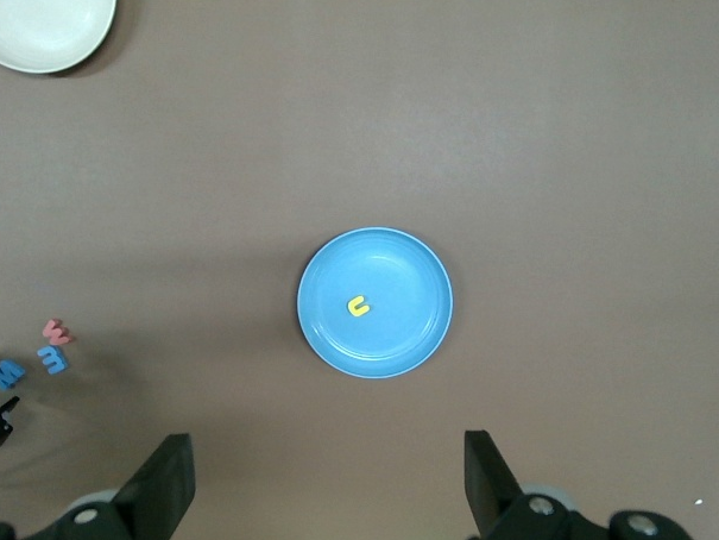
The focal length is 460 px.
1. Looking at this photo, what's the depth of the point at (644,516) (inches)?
4 in
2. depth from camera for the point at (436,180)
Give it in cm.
59 cm
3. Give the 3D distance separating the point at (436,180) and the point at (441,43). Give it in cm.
16 cm
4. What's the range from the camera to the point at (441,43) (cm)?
56 cm
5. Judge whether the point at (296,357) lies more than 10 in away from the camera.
yes
